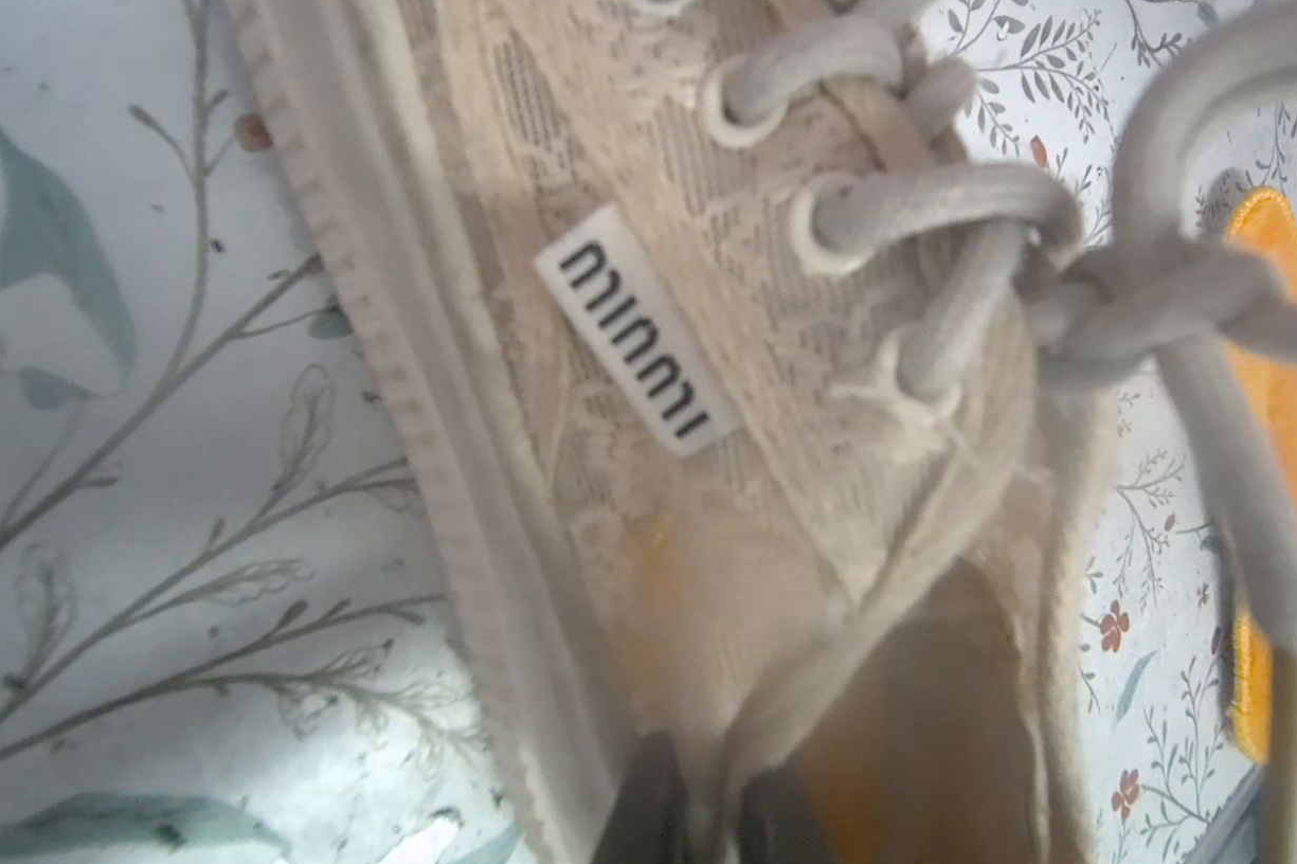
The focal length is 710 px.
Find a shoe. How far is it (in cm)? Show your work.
Location: (633, 182)
Edge pixels: (404, 441), (1073, 199)
Span in the image = √((1073 − 404)² + (441 − 199)²) = 711 px
Actual span ≈ 9.7 cm
Depth = focal length × actual span ÷ span in the image = 710 × 9.7 ÷ 711 = 9.7 cm
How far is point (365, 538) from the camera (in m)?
0.110
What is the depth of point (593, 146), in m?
0.090
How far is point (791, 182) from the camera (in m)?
0.086
